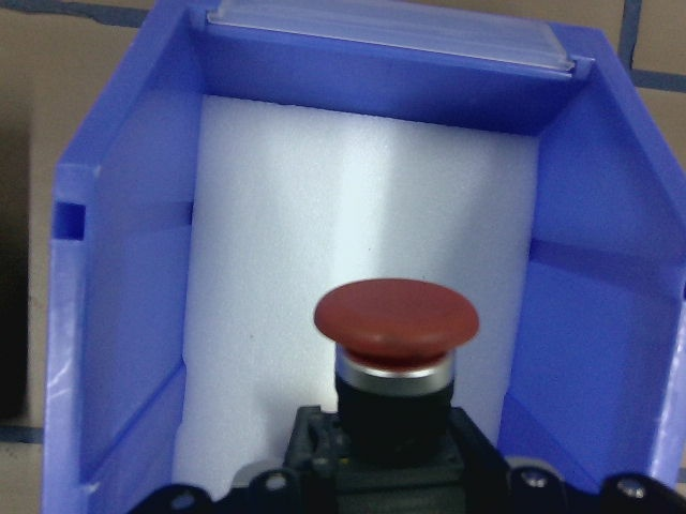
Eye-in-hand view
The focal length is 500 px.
How far from the camera would you say the point at (x=405, y=149) is?
Answer: 25 centimeters
How far from the camera would you say the point at (x=433, y=127) is?
Answer: 25 centimeters
How far from the camera would you say the point at (x=552, y=244) is?
Answer: 24 centimeters
How far from the camera would you say the point at (x=137, y=62) is?
Answer: 18 centimeters
